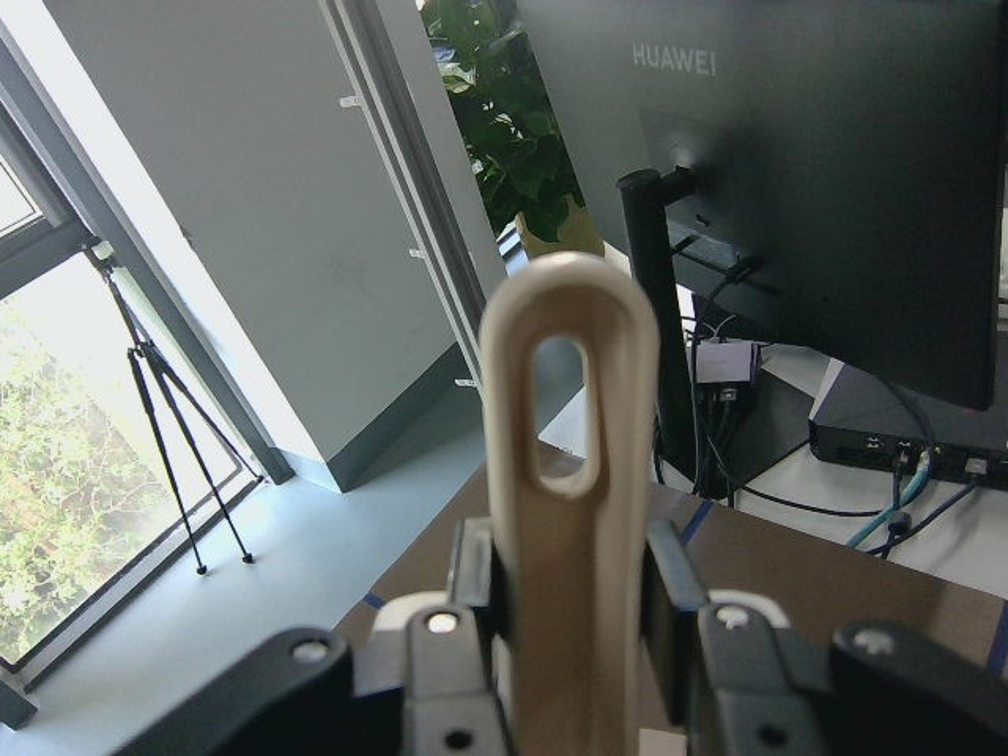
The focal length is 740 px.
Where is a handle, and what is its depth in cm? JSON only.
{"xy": [569, 534], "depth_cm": 14.4}
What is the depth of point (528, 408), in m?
0.13
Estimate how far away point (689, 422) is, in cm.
77.8
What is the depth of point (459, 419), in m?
2.16
